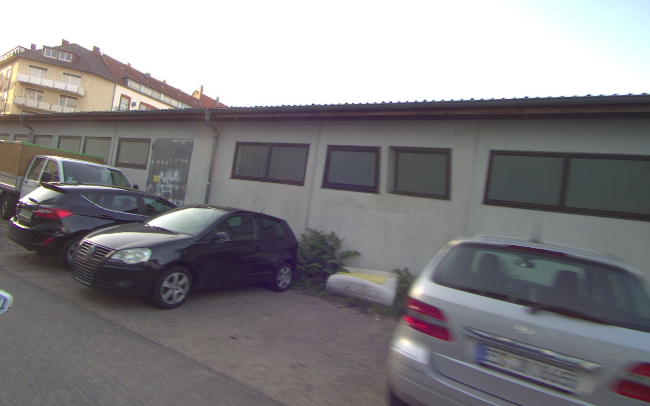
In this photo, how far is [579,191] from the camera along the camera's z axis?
18.8 ft

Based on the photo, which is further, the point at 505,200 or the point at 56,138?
the point at 56,138

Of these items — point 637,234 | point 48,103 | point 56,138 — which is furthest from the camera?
point 48,103

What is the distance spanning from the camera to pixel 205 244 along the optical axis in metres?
4.86

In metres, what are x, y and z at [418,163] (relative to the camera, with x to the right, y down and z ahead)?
(1.94, -0.98, 7.05)

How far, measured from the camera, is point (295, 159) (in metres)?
8.51

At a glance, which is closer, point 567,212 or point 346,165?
point 567,212

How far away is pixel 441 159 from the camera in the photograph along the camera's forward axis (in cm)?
681

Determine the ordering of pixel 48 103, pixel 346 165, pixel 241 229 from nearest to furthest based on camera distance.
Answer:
pixel 241 229
pixel 346 165
pixel 48 103

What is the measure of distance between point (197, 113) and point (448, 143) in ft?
22.8

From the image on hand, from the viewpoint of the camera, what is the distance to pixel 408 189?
713 cm

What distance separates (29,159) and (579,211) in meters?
12.9

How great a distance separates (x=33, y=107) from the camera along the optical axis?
137 feet

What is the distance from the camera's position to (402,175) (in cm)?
725

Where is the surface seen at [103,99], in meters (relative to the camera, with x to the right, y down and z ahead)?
(-30.53, -14.75, 45.65)

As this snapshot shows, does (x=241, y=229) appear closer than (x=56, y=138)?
Yes

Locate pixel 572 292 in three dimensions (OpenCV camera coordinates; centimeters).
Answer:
(150, 47, 203)

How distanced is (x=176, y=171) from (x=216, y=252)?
21.7 ft

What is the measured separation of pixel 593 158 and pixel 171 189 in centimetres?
1071

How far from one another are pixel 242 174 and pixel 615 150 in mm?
8049

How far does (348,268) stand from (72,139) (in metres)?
13.4

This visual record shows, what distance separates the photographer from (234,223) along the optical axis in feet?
18.1

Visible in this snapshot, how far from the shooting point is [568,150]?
5829mm
